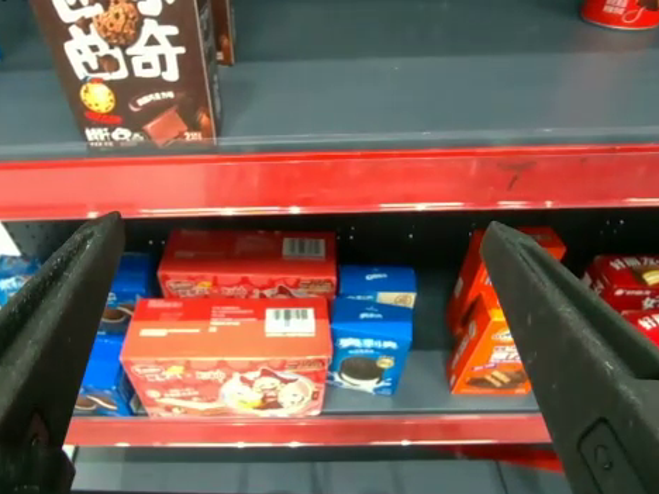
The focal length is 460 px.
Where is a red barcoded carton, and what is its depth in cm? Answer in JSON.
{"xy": [224, 359], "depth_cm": 50.1}
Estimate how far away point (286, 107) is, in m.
0.333
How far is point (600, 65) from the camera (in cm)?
36.1
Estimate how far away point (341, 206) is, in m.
0.304
